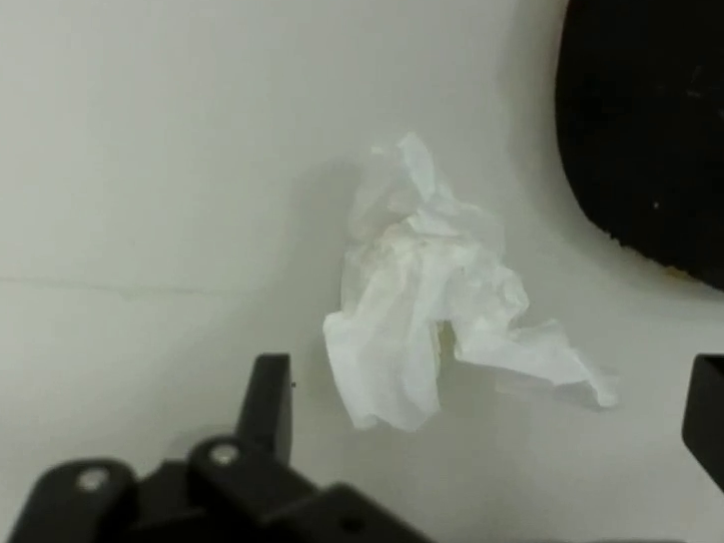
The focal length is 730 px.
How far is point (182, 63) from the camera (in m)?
0.21
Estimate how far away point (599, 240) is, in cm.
23.0
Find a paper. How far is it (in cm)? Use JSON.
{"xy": [430, 281], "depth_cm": 19.7}
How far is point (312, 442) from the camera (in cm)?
26.8
